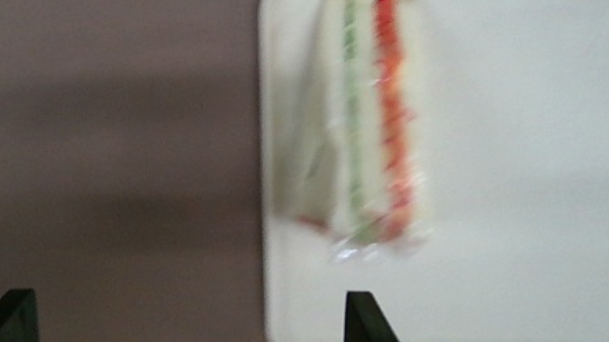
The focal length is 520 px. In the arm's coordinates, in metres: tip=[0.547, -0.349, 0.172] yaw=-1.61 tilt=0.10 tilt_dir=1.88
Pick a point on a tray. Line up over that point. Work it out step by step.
Tray: at (534, 280)
Where the gripper would land: (237, 160)
Offset right in the image ≈ 0.188 m
Offset up in the image ≈ -0.078 m
Image right, in the arm's axes = (cos(yaw), sin(yaw)) = (cos(-1.61), sin(-1.61)) = (-0.039, -0.999)
Image up, in the arm's axes = (-sin(yaw), cos(yaw)) = (0.999, -0.039)
Move = offset right × image right + offset up × image up = 0.188 × (-0.039, -0.999) + (-0.078) × (0.999, -0.039) = (-0.085, -0.185) m
Goal = tip + move = (0.547, -0.349) + (-0.085, -0.185) = (0.462, -0.534) m
Distance to move = √((-0.085)² + (-0.185)²) = 0.204 m
Already lined up (within 0.02 m)? 0.204 ≥ 0.02, so no
